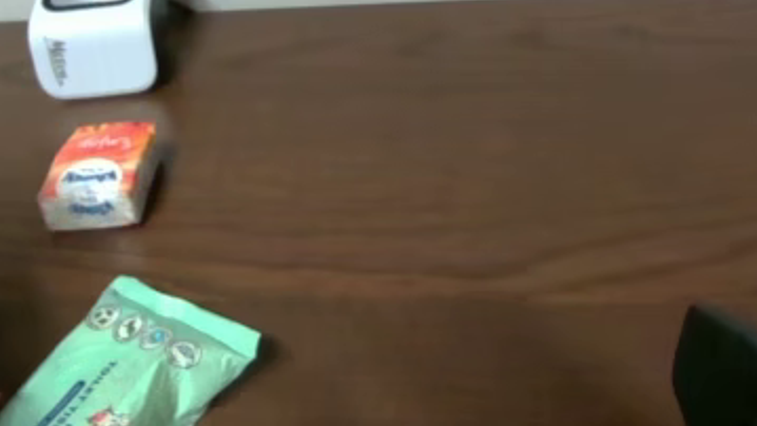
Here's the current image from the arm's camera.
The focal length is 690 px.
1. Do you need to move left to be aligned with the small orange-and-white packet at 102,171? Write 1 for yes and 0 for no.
1
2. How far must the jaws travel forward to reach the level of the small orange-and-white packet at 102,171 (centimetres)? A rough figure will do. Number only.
24
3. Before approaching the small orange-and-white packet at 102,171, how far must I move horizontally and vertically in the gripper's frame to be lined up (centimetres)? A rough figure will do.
11 to the left; 10 down
